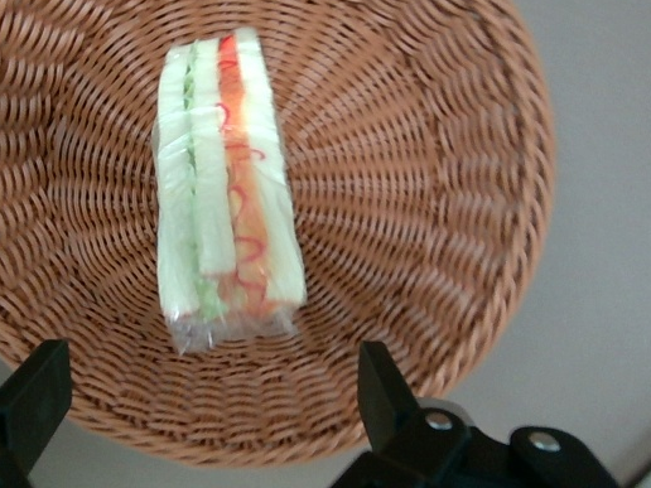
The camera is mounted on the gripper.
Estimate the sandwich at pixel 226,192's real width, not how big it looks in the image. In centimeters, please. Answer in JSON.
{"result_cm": 4.6}

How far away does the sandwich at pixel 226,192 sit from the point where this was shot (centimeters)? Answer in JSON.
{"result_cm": 16.7}

